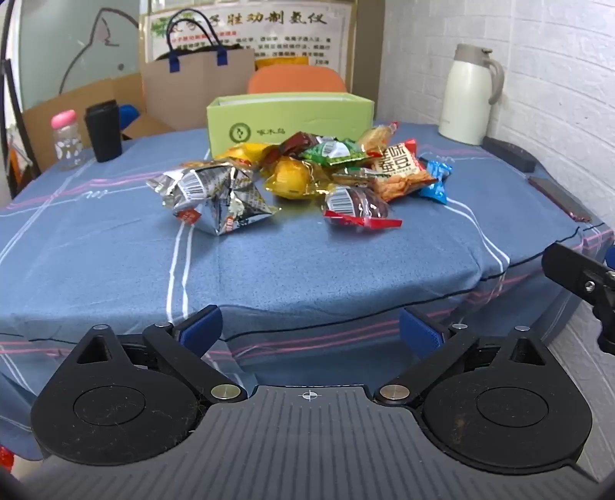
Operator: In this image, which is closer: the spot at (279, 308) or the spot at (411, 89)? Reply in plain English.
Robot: Should be the spot at (279, 308).
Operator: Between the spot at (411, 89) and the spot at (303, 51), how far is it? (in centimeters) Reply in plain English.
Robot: Estimated: 51.5cm.
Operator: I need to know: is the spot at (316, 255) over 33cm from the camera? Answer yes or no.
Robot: No
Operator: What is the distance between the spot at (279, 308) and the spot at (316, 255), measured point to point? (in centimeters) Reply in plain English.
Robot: Roughly 6.5cm.
